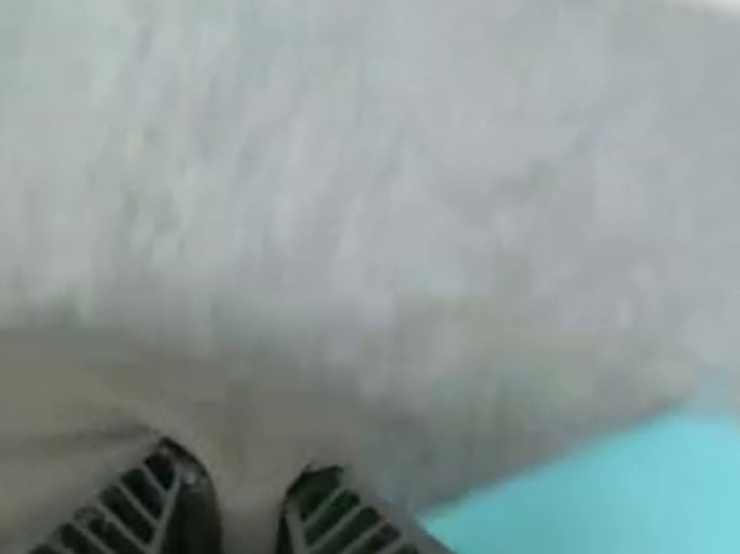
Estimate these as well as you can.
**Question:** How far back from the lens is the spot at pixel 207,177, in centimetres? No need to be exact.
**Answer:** 35 centimeters

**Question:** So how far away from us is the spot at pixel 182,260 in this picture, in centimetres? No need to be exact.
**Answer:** 34 centimeters

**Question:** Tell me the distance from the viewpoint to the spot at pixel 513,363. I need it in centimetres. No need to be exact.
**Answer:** 36 centimeters

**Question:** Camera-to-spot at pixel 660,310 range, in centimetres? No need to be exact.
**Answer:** 38 centimeters

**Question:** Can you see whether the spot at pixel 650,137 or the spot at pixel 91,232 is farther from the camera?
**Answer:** the spot at pixel 650,137

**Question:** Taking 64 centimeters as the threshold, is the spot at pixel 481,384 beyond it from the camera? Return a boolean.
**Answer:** false

